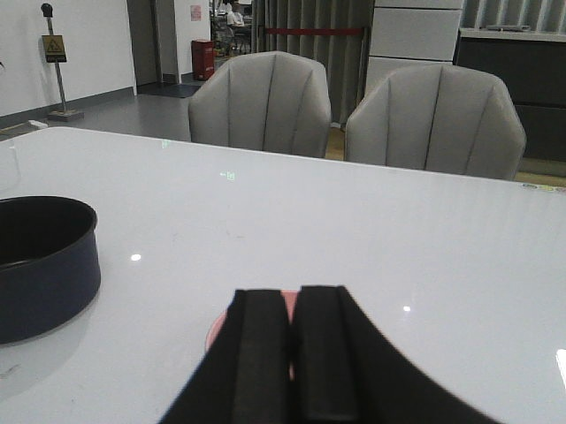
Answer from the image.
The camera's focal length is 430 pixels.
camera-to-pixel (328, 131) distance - 1.3 m
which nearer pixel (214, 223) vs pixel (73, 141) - pixel (214, 223)
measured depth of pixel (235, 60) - 1.4 m
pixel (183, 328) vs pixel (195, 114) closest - pixel (183, 328)
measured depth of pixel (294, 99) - 1.4 m
